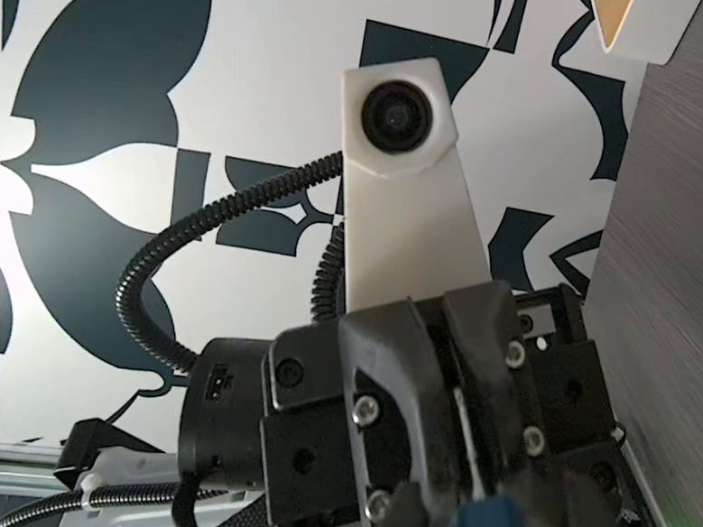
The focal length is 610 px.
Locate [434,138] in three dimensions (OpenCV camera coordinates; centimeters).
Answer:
(2.6, -3.6, 18.4)

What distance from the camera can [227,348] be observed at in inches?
10.78

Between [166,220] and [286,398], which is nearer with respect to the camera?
[286,398]

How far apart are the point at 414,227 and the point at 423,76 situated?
45mm

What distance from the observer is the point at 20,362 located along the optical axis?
803mm

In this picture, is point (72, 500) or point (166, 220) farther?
point (166, 220)

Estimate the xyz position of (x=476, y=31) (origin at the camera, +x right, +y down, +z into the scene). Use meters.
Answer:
(0.131, -0.234, 0.618)

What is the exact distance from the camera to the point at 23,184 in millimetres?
716

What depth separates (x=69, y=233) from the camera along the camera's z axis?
735mm

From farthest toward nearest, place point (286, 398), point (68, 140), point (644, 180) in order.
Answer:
point (68, 140) → point (644, 180) → point (286, 398)

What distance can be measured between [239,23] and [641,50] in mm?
399

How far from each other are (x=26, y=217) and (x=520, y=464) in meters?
0.72

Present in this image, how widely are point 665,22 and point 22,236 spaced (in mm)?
681

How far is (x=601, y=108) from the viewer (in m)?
0.64

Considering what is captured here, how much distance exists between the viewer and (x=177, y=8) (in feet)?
2.07

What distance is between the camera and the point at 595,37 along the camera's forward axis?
608 millimetres

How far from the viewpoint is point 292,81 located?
2.144ft

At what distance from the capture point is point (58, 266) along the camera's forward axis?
2.468 feet

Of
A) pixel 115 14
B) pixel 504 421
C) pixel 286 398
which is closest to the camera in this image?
pixel 504 421

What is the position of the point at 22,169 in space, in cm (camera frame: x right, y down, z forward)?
(-32.2, -9.9, 70.9)

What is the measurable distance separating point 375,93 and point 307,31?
48.4cm

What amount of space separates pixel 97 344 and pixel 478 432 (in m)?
0.74

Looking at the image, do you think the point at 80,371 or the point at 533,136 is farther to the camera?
the point at 80,371
